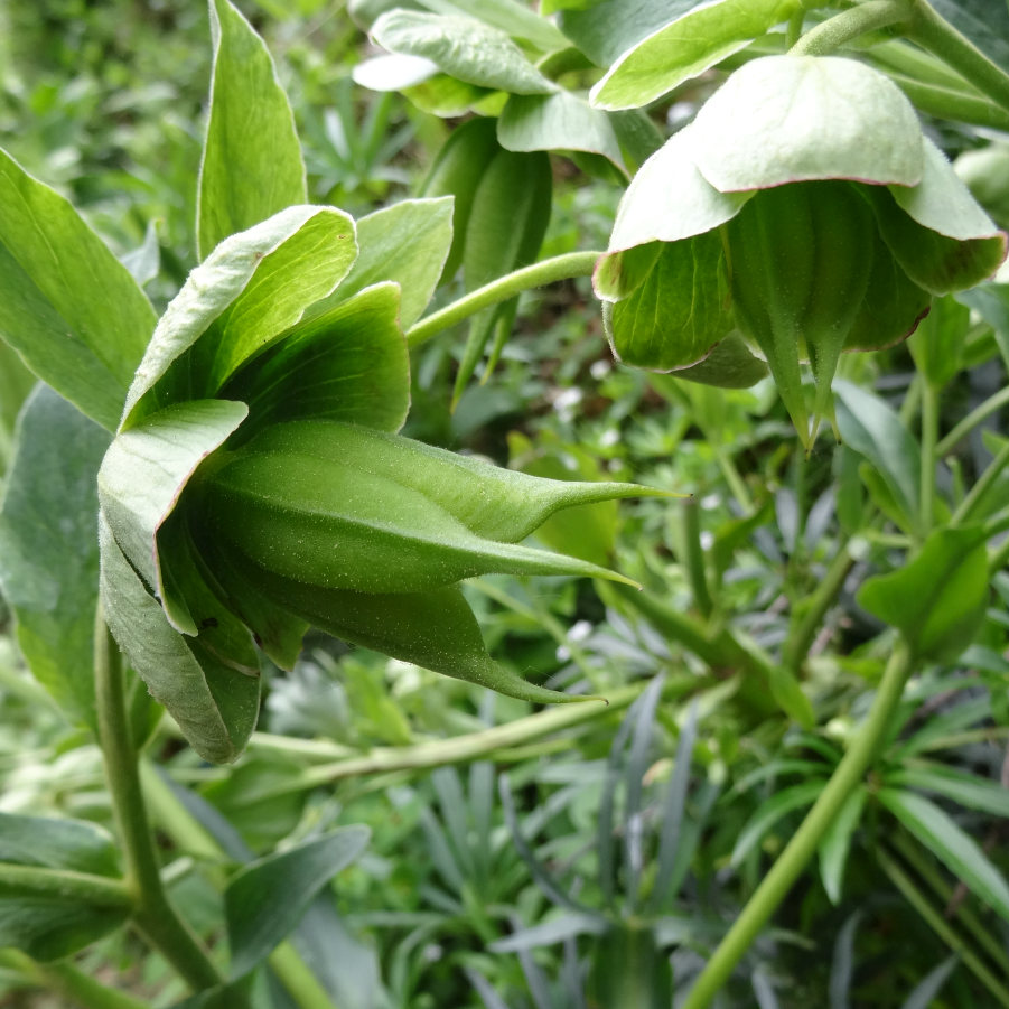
**How wide should I open the fingers to get around the pale green flower with red rim at pixel (793,229)?**
Side to side, the width of the pale green flower with red rim at pixel (793,229) is about 2.2 cm.

